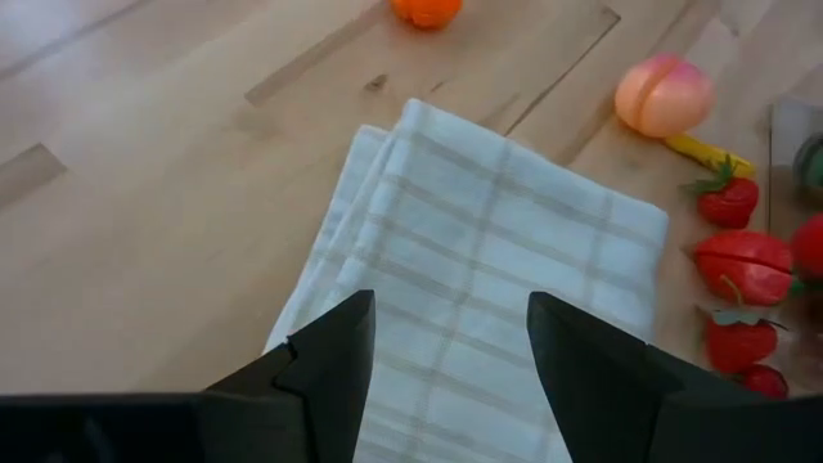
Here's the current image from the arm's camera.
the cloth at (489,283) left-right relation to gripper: Right.
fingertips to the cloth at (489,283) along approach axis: 93 mm.
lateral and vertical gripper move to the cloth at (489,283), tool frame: Right by 27 mm, down by 39 mm.
